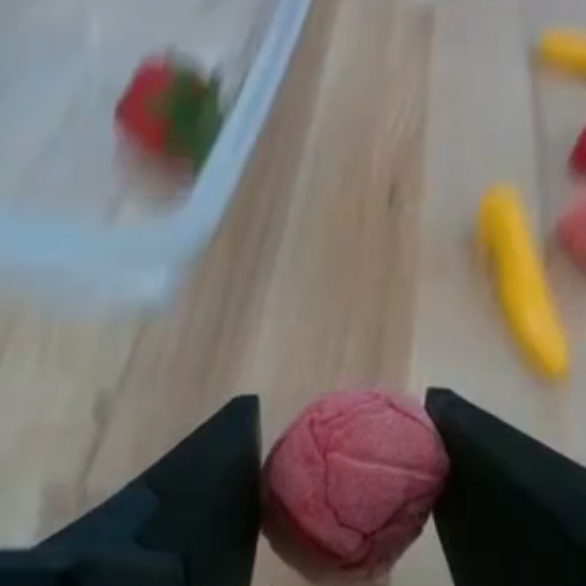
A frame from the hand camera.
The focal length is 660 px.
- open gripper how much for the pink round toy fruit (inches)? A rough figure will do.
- Approximately 1 in.
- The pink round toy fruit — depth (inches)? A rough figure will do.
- It's 3 in away.
